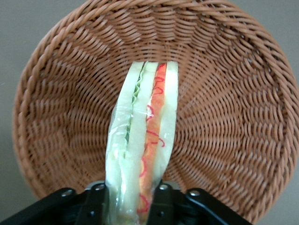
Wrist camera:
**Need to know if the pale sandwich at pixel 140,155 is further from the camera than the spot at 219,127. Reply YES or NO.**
NO

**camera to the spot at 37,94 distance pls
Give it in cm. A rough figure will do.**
Around 18 centimeters.

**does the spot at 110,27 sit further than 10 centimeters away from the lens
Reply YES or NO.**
YES

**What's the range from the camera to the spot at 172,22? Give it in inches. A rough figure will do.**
I'd estimate 7 inches.

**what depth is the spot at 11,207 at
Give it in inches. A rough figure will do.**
Around 10 inches.

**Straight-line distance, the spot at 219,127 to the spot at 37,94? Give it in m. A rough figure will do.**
Around 0.21 meters.

